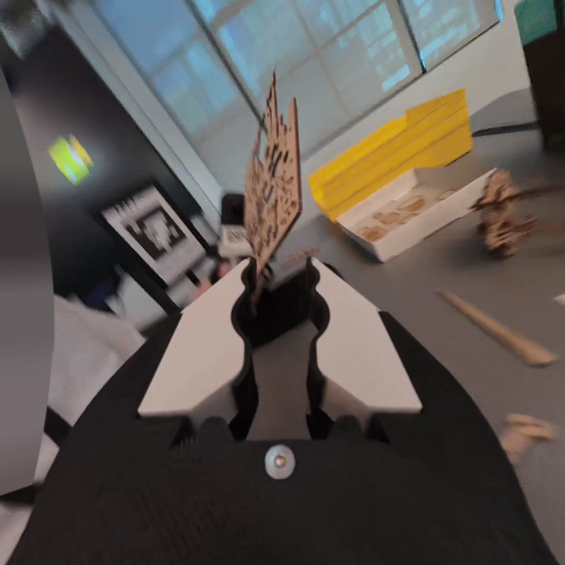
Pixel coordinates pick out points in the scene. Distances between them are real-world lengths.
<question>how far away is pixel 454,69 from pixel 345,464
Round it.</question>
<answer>They're about 3.5 metres apart.</answer>
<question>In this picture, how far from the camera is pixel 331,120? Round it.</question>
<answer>Maybe 2.6 metres.</answer>
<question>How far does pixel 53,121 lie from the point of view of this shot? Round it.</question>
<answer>Approximately 1.2 metres.</answer>
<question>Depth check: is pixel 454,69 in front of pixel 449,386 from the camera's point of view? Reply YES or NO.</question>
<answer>NO</answer>
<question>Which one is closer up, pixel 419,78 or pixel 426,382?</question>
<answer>Pixel 426,382 is closest.</answer>
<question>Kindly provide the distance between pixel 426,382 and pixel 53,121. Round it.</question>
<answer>Around 1.8 metres.</answer>
